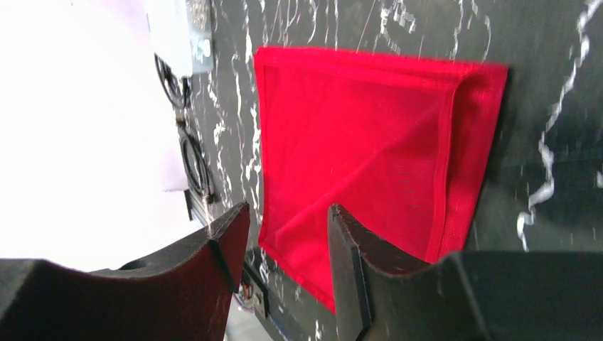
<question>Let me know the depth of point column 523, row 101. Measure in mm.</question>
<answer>approximately 136 millimetres</answer>
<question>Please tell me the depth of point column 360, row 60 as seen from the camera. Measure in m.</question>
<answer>approximately 0.204 metres</answer>
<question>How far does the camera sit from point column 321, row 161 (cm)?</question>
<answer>approximately 27.0 centimetres</answer>
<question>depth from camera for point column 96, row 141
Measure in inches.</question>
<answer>approximately 23.9 inches</answer>
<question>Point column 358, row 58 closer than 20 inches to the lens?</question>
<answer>yes</answer>
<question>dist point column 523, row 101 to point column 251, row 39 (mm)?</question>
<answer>approximately 256 millimetres</answer>
